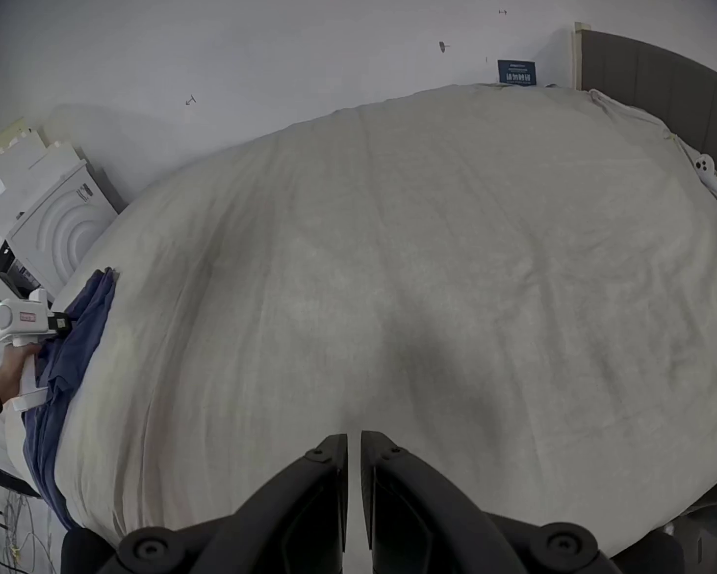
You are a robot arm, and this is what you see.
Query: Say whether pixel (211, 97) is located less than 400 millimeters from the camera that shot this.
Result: no
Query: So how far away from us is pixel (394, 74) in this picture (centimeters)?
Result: 85.0 centimeters
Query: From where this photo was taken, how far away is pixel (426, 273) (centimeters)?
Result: 25.9 centimeters
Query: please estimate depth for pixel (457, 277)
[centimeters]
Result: 24.8 centimeters
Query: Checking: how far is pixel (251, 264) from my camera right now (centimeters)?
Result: 33.2 centimeters
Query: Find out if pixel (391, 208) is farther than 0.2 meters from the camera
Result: yes
